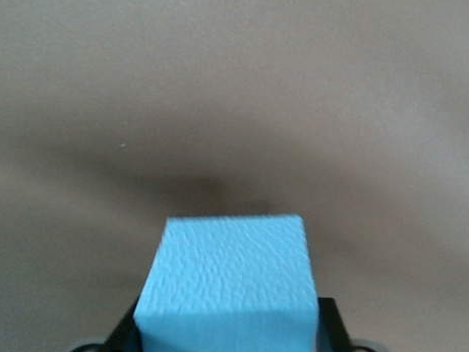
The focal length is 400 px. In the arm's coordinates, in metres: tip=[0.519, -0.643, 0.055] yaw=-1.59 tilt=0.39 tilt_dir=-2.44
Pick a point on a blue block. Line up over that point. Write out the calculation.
Blue block: pixel (225, 309)
Spot straight below the gripper: (236, 314)
Gap right in the picture ≈ -0.009 m
Gap up in the picture ≈ 0.028 m
Picture right, in the arm's axes = (cos(yaw), sin(yaw)) = (cos(-1.59), sin(-1.59)) = (-0.019, -1.000)
Picture up, in the arm's axes = (-sin(yaw), cos(yaw)) = (1.000, -0.019)
Move = gap right · picture right + gap up · picture up = -0.009 · (-0.019, -1.000) + 0.028 · (1.000, -0.019) = (0.028, 0.008) m
Goal = tip + move = (0.519, -0.643) + (0.028, 0.008) = (0.547, -0.635) m
Length of the move = √(0.028² + 0.008²) = 0.029 m
Already lined up (within 0.02 m)? 0.029 ≥ 0.02, so no
